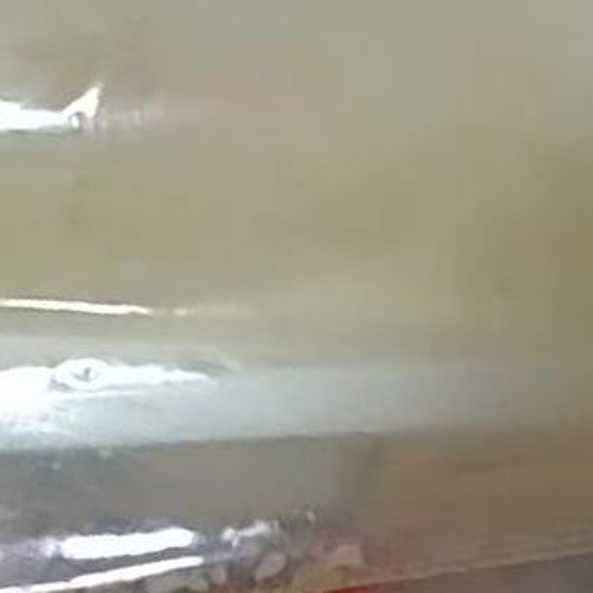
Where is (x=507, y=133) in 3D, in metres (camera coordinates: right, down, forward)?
(0.106, -0.082, 0.613)

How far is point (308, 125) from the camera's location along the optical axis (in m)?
0.59

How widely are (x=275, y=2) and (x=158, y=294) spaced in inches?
5.88

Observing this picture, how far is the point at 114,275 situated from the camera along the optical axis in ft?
1.93

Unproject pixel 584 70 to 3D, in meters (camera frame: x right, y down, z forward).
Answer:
(0.145, -0.114, 0.615)

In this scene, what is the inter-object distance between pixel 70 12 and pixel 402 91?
16.4 centimetres

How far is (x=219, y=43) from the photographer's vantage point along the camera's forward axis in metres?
0.58

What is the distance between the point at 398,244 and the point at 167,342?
0.12m

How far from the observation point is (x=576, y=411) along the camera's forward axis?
58.3cm

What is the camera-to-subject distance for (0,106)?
58.9cm

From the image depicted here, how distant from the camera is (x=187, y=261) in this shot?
587 mm

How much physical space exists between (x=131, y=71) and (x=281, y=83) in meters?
0.07

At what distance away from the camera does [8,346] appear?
0.59 m

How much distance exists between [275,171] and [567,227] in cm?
14.7

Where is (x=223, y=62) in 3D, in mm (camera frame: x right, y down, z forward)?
(-35, -112, 585)

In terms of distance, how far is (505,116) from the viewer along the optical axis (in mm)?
612

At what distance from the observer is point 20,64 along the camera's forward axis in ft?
1.93
